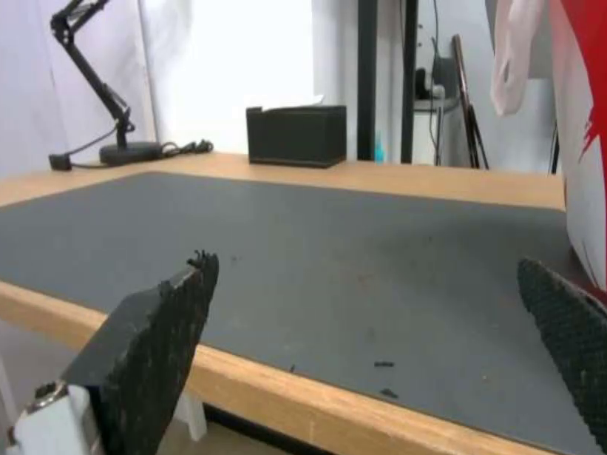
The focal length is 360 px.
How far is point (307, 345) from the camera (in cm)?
27.0
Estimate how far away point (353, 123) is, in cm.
111.3
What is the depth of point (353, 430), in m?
0.218
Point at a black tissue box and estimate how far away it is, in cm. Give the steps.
Pixel: (287, 135)
Opposite edges: (248, 136), (346, 136)
Apparent span = 346 − 248 = 98 px
True span ≈ 22.6 cm
Depth = focal length × true span ÷ apparent span = 360 × 22.6 ÷ 98 = 83.0 cm
